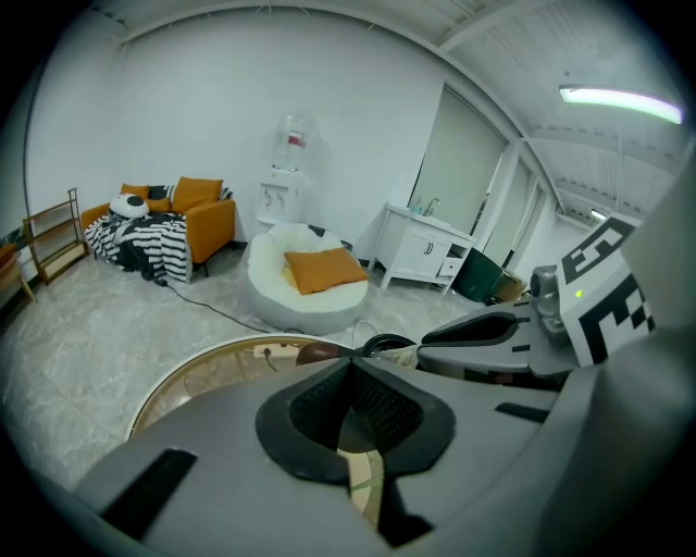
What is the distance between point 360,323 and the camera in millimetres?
1159

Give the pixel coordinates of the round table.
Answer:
[207,375]

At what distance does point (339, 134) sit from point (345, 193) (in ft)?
1.877

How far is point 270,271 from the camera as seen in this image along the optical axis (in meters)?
0.931

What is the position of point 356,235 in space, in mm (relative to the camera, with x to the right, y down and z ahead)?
(69, -470, 1815)

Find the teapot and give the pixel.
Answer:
(385,345)

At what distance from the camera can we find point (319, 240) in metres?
1.370

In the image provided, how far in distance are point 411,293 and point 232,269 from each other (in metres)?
1.802

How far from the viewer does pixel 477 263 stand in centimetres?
183.4

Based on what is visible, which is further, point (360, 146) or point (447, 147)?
point (447, 147)

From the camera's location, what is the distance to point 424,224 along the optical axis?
1.379 meters

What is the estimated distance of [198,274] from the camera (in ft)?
3.503

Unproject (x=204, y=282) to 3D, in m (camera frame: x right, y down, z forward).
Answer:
(-1.120, 0.039, 1.030)

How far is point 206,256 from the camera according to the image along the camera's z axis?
1040 millimetres

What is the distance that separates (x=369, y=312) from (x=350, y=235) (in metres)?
0.920

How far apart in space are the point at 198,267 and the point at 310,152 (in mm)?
1408

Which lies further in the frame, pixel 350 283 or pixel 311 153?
pixel 311 153

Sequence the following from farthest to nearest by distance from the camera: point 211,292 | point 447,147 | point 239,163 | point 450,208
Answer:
point 450,208, point 447,147, point 239,163, point 211,292

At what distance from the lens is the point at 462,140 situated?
1.490 meters
